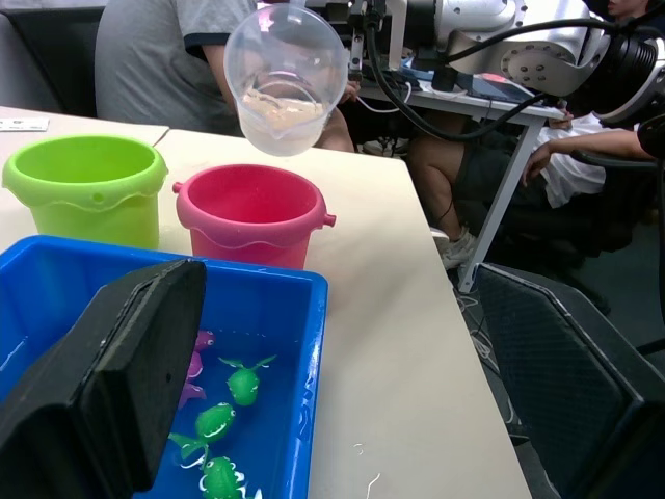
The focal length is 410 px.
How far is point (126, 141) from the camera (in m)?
0.381
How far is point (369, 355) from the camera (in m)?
0.324
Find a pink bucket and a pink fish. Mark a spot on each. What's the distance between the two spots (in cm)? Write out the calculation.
Pink bucket: pixel (250, 213), depth ≈ 38.3 cm
Pink fish: pixel (206, 338), depth ≈ 27.9 cm
Offset across the image ≈ 9.5 cm
Depth offset = 38.3 - 27.9 = 10.4 cm
Straight-line distance = √(offset across the image² + depth offset²) = √(9.5² + 10.4²) = 14.1 cm
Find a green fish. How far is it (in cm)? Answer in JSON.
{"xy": [213, 423], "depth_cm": 22.6}
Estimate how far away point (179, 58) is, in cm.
84.1
